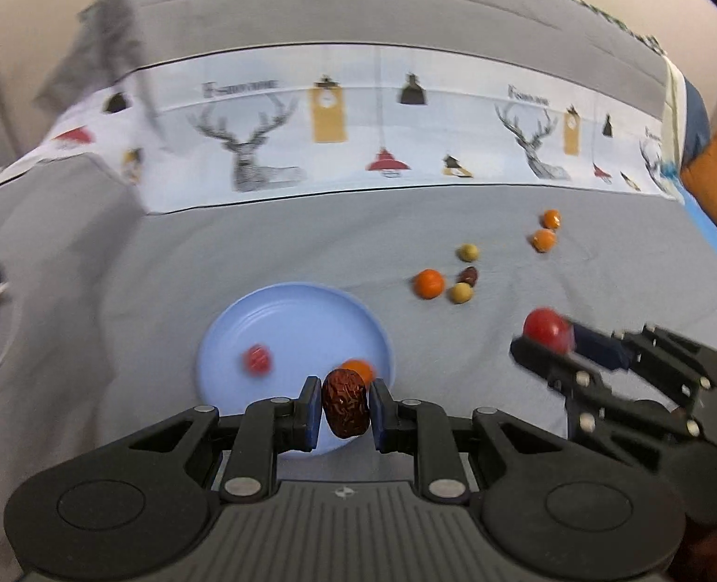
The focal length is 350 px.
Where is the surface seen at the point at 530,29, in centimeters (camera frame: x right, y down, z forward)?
(38.1, -57.5, 52.7)

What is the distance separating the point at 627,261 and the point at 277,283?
2.062 ft

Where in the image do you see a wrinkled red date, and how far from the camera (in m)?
[346, 402], 0.129 m

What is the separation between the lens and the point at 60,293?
247 mm

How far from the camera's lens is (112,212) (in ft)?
1.180

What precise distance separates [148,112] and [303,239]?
15.05 inches

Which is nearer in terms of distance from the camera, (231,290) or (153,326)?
(153,326)

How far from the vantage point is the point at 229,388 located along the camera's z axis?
1.053ft

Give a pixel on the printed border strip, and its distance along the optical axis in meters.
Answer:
(381,130), 0.601 meters

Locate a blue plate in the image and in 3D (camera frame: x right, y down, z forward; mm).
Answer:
[283,312], at (-85, 24, 386)

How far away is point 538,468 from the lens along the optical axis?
0.198 ft

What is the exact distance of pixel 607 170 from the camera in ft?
2.415

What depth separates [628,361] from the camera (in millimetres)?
162

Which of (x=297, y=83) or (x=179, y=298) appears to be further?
(x=297, y=83)

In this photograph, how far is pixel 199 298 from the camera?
1.292 ft

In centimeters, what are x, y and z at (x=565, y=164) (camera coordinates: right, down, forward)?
(51.1, -31.3, 70.2)

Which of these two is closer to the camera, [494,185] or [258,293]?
[258,293]

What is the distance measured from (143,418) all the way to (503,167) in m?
0.750

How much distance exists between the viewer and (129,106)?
44.5 cm

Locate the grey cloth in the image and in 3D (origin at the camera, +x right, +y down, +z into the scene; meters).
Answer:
[264,251], at (-0.126, -0.053, 0.453)

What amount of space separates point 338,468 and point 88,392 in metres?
0.265
